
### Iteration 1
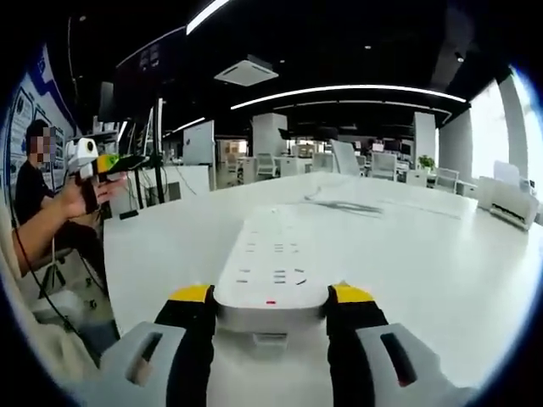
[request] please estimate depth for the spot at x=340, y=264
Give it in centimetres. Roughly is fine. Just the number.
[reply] 19
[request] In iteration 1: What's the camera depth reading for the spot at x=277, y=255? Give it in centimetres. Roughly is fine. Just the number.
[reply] 13

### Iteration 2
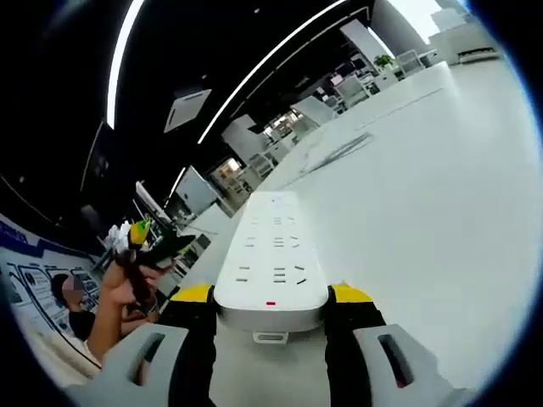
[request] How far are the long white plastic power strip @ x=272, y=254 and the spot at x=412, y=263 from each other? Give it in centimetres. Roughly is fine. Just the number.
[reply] 10
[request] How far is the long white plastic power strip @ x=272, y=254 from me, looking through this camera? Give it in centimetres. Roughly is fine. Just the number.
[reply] 13
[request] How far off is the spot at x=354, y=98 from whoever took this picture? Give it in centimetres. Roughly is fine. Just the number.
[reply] 233
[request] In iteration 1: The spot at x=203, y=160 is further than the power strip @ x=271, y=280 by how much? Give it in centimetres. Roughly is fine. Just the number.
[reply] 229
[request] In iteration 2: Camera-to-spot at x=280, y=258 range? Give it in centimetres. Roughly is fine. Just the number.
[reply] 13
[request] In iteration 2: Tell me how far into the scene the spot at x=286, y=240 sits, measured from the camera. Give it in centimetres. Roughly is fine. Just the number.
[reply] 15
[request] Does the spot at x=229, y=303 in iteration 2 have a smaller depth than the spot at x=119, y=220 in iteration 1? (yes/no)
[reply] yes
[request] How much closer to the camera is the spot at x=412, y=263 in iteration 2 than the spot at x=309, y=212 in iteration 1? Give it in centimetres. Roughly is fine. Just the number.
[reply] 29
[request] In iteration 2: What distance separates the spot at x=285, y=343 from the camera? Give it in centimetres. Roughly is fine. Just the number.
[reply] 10
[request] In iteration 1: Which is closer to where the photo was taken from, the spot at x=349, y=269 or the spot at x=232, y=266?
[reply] spot at x=232, y=266
